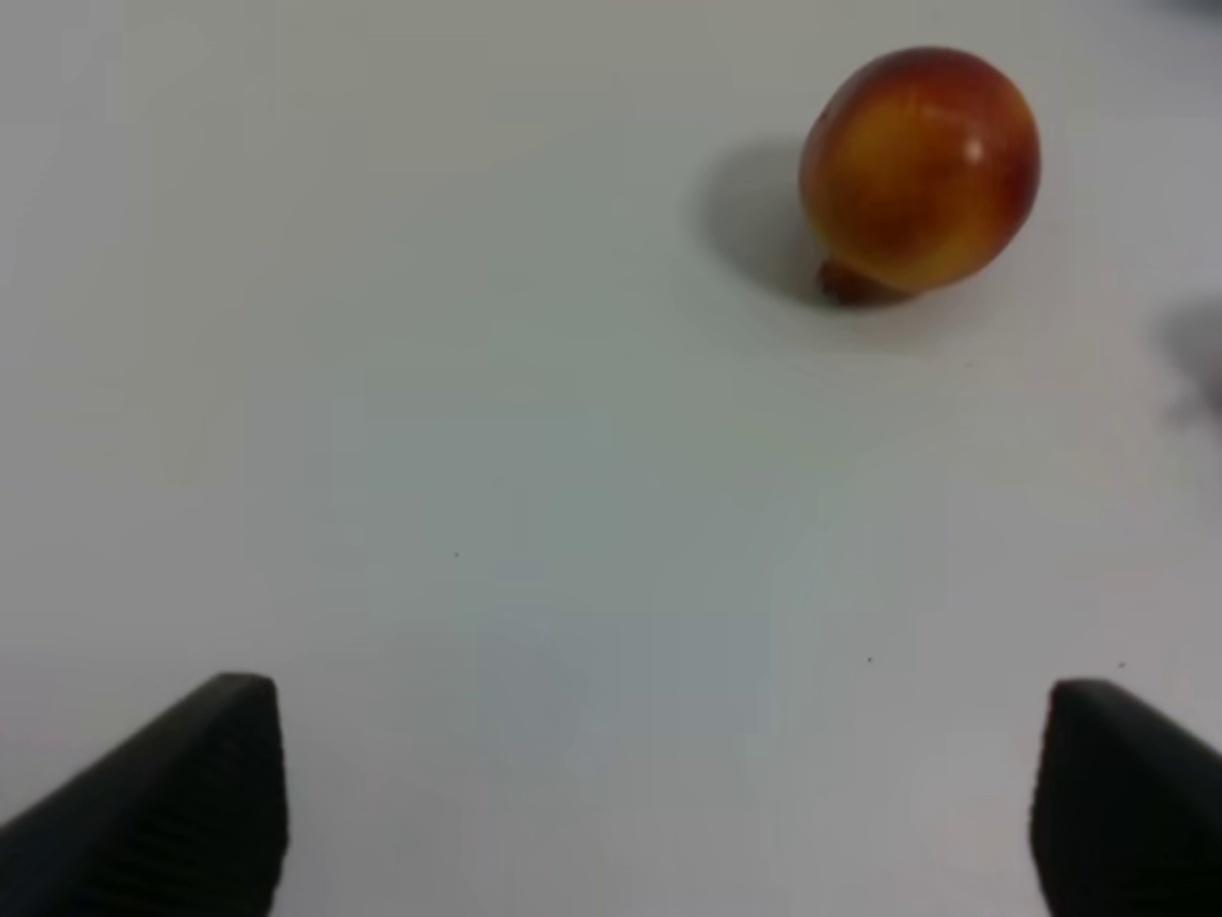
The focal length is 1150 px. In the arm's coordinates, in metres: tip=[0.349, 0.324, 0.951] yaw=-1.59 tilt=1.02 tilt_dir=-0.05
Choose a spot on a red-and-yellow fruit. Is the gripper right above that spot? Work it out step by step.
Red-and-yellow fruit: pixel (921, 172)
Going straight down, the gripper lands: below the picture
Offset right in the picture: about 0.096 m
Offset up in the picture: about 0.233 m
Picture right, in the arm's axes = (cos(yaw), sin(yaw)) = (cos(-1.59), sin(-1.59)) = (-0.019, -1.000)
Picture up, in the arm's axes = (-sin(yaw), cos(yaw)) = (1.000, -0.019)
Move = offset right * picture right + offset up * picture up = 0.096 * (-0.019, -1.000) + 0.233 * (1.000, -0.019) = (0.231, -0.100) m
Target = tip + move = (0.349, 0.324) + (0.231, -0.100) = (0.580, 0.224) m
Length of the move = sqrt(0.231^2 + (-0.100)^2) = 0.252 m
Lined up (within 0.02 m)? 0.252 >= 0.02, so no
